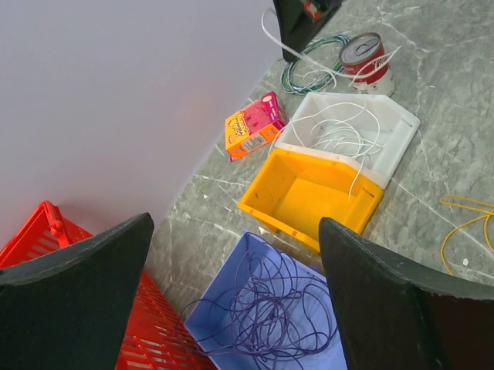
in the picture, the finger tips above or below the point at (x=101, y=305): above
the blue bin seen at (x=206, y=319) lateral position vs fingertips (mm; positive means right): -55
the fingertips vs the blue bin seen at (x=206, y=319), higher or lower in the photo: higher
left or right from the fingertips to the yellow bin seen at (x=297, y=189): right
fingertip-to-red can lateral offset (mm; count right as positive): +190
